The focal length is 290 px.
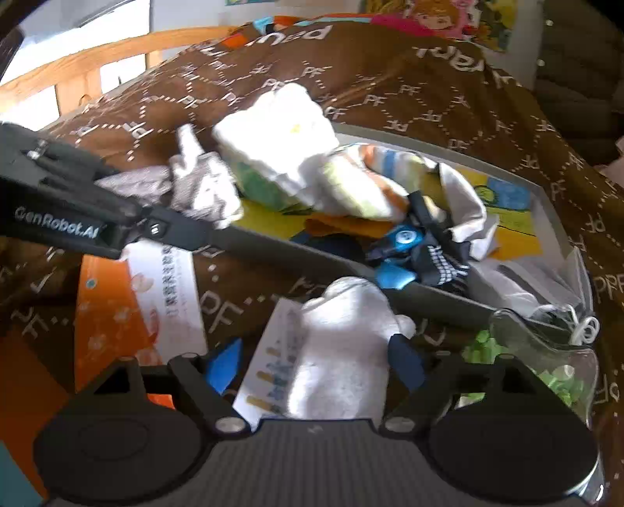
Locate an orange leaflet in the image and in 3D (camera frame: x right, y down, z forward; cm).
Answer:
[109,312], at (-11.2, 2.2, 12.7)

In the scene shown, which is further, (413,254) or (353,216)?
(353,216)

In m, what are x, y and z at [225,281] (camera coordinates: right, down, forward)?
(-0.067, 0.008, 0.206)

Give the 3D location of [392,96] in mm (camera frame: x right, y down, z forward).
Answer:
(128, -290, 406)

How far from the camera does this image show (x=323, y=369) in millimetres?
135

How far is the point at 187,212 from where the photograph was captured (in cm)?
13.6

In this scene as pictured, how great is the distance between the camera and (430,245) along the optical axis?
0.573 feet

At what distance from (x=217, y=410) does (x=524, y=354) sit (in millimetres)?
158

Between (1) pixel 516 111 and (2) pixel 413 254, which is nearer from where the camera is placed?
(2) pixel 413 254

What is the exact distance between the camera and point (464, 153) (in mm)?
352

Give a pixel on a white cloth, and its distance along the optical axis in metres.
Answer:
[343, 350], 0.145 metres

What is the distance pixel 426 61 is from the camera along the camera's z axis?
409 millimetres

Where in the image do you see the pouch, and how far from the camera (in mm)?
(194, 183), 135 mm

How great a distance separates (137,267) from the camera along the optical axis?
150mm

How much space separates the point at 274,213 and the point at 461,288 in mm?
176

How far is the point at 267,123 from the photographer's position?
198 mm

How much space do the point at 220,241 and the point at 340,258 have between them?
96 mm

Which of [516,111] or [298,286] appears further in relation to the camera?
[516,111]

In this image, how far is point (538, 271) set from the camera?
18.3cm

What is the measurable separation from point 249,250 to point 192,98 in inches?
12.87
